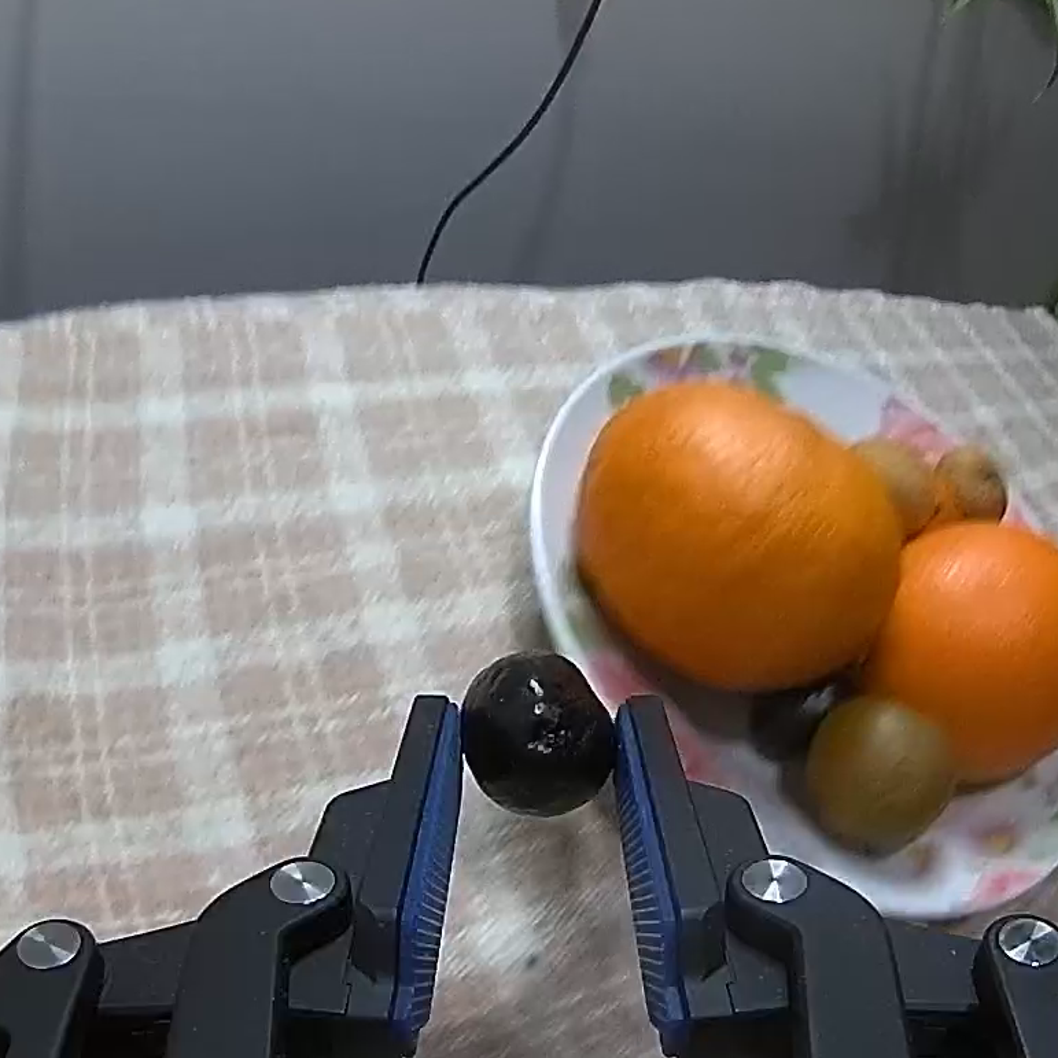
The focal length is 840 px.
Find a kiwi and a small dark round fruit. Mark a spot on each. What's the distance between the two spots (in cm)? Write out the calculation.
Kiwi: at (878, 770), depth ~ 15.3 cm
Small dark round fruit: at (539, 734), depth ~ 11.4 cm
Difference across the image ~ 7.1 cm
Depth difference = 15.3 - 11.4 = 3.9 cm
Distance = sqrt(difference across the image**2 + depth difference**2) = sqrt(7.1**2 + 3.9**2) = 8.1 cm
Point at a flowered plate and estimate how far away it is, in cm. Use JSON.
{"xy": [992, 859], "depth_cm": 16.2}
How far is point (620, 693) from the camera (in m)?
0.166
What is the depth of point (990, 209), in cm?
62.3
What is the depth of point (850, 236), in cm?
58.5
